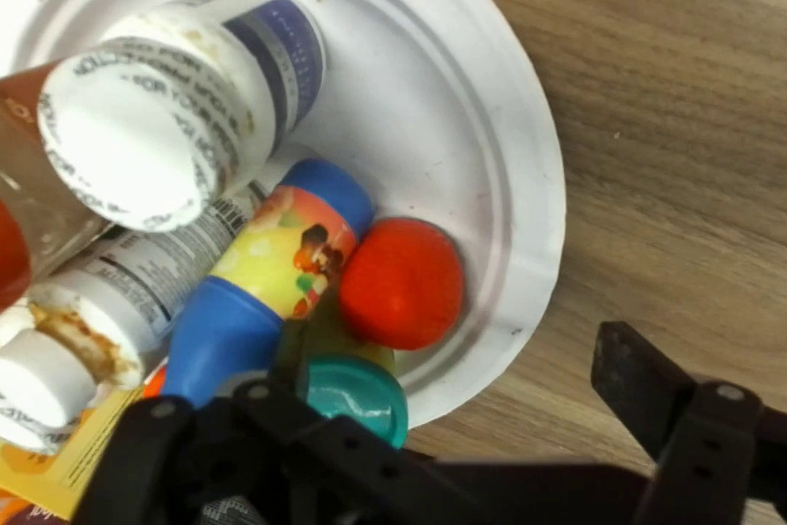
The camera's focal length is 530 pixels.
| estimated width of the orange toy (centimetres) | 4.3 |
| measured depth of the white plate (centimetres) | 16.2 |
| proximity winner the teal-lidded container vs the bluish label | bluish label |
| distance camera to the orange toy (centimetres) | 16.9 |
